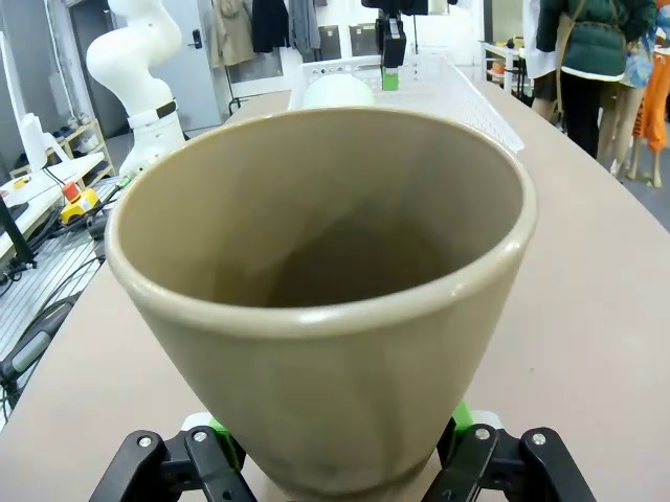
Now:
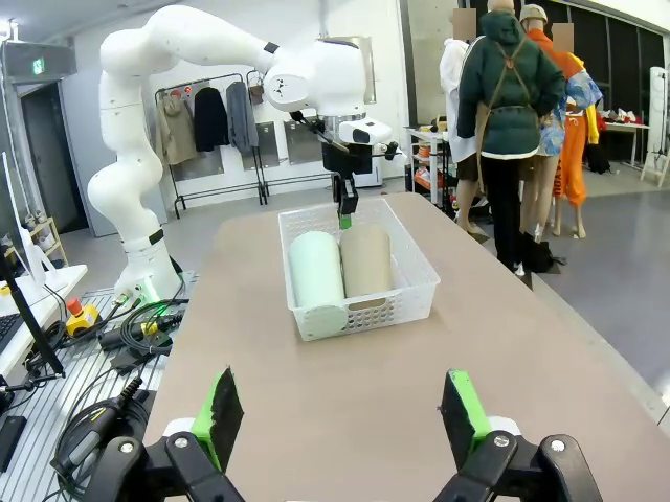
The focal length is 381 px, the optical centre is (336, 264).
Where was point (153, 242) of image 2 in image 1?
[161, 115]
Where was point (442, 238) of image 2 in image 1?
[517, 125]
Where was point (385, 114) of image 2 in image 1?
[459, 28]
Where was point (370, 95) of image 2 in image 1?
[442, 6]
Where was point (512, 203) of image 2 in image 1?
[590, 129]
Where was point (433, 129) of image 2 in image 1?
[510, 45]
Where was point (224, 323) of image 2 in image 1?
hidden
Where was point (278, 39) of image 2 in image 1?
out of view
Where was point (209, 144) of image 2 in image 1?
[268, 46]
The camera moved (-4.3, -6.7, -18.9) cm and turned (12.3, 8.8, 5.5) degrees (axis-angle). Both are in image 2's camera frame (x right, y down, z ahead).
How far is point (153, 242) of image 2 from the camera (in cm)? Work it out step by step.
In image 1: (161, 115)
Lens distortion: too large to triangulate
Depth: about 88.4 cm
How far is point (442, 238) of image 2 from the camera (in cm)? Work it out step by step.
In image 1: (517, 125)
Lens distortion: too large to triangulate
Depth: about 78.9 cm
